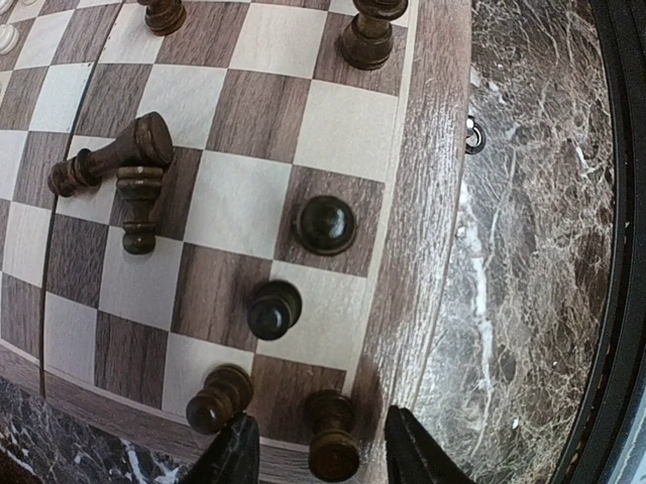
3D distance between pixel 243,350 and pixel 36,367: 3.7 in.
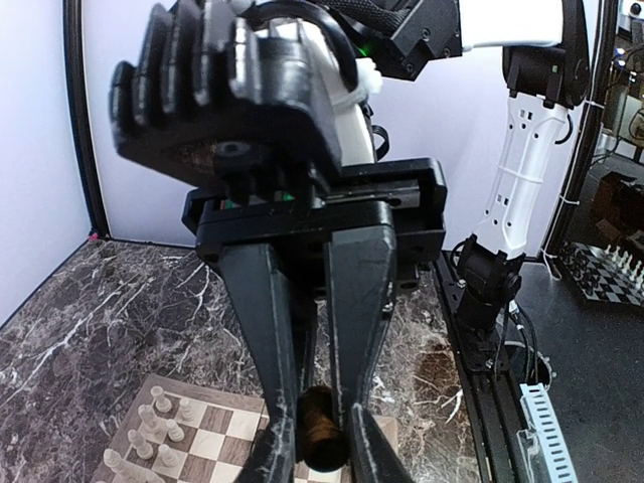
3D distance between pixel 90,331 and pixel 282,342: 18.4 in.
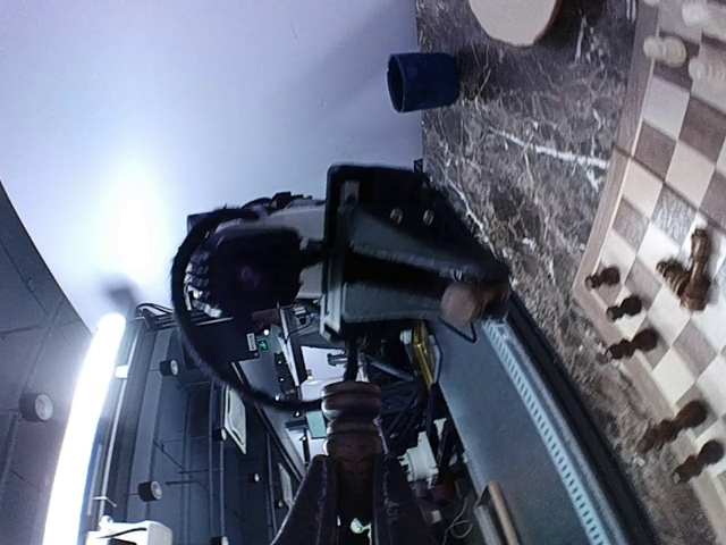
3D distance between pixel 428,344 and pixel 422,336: 1.8 in.
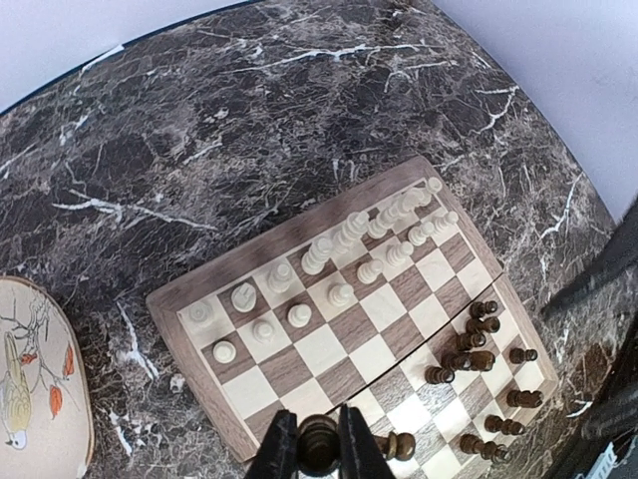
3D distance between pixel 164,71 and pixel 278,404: 14.1 in.
